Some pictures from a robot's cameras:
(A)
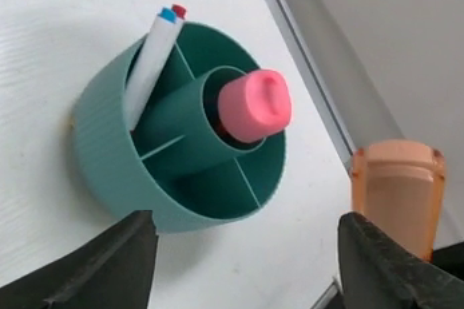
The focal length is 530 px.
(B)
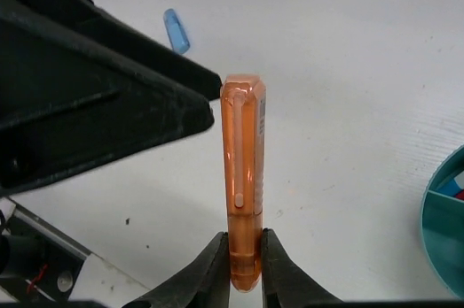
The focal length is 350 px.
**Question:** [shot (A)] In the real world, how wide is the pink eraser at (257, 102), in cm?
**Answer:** 4.7 centimeters or so.

